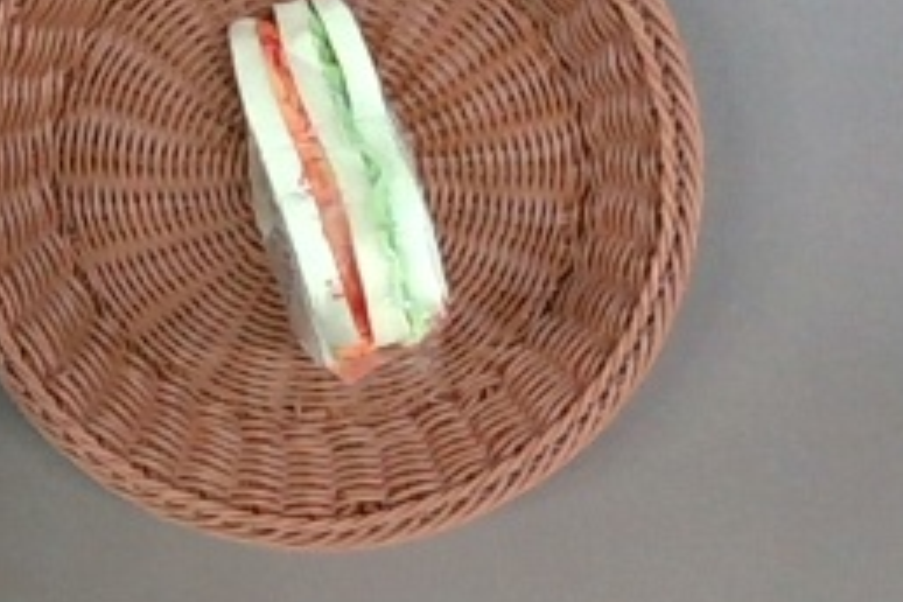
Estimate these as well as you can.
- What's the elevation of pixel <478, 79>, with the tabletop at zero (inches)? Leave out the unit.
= 0.7
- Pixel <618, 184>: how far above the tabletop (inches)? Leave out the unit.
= 1.2
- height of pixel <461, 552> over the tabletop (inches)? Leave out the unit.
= 0.0
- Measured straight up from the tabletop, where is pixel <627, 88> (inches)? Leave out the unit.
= 1.6
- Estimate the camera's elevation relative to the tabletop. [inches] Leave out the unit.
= 22.3
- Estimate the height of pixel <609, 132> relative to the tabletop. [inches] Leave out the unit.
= 1.1
